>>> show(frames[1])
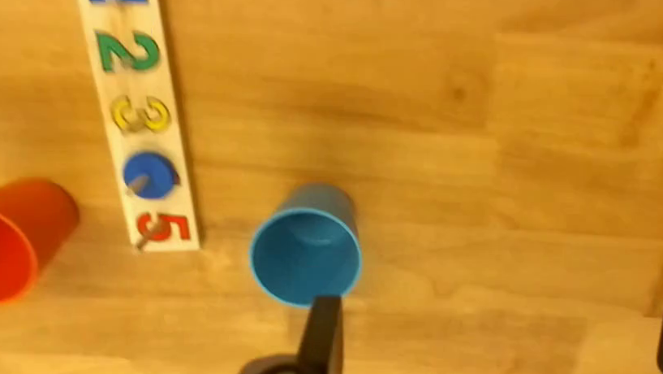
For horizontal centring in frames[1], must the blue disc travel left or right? right
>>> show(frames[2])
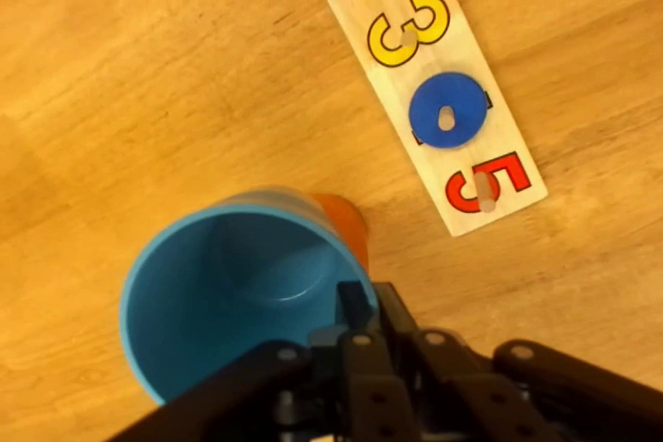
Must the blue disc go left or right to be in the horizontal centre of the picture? left
